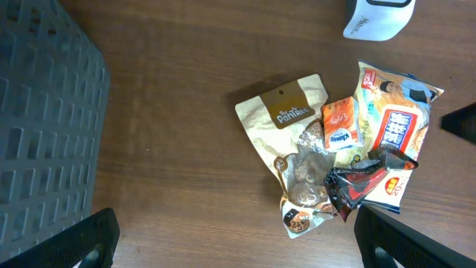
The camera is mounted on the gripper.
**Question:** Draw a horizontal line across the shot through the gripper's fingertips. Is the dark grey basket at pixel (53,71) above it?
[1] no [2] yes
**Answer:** [2] yes

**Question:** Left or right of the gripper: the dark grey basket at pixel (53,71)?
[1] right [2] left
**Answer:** [2] left

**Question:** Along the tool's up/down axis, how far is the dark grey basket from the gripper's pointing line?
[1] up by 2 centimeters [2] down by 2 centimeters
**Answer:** [1] up by 2 centimeters

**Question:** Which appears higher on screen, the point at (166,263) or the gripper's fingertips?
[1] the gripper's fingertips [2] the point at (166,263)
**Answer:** [1] the gripper's fingertips

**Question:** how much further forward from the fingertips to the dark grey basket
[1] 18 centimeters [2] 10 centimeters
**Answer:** [1] 18 centimeters

